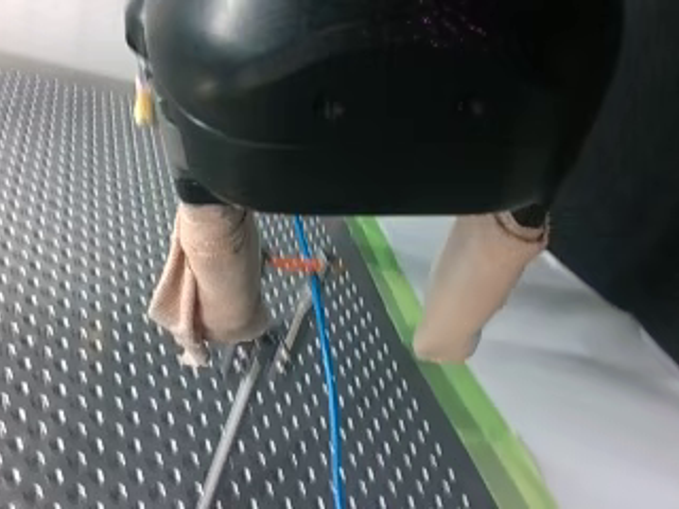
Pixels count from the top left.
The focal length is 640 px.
Does the spot at pixel column 170, row 187 appear closer to the camera than the spot at pixel column 660, row 444 in this picture?
nope
How far back from the lens is the spot at pixel column 387, row 423?
0.434 m
As seen in the photo, which lies farther from the camera: the spot at pixel column 340, row 221 or the spot at pixel column 586, row 219?
the spot at pixel column 586, row 219
How far back from the lens is the spot at pixel column 194, row 393?
0.398 m
Less than 0.62 m between the lens and the spot at pixel column 96, row 469?
yep
Based on this photo, what's the distance between the spot at pixel column 586, row 219 and the spot at pixel column 387, row 423?
0.524 m
